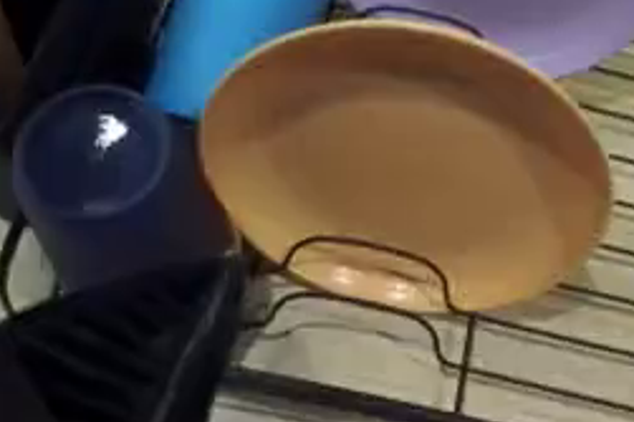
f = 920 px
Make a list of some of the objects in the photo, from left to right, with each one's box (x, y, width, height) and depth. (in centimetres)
- dark blue cup: [13, 86, 222, 205]; 30.0 cm
- orange plate: [200, 20, 411, 291]; 39.6 cm

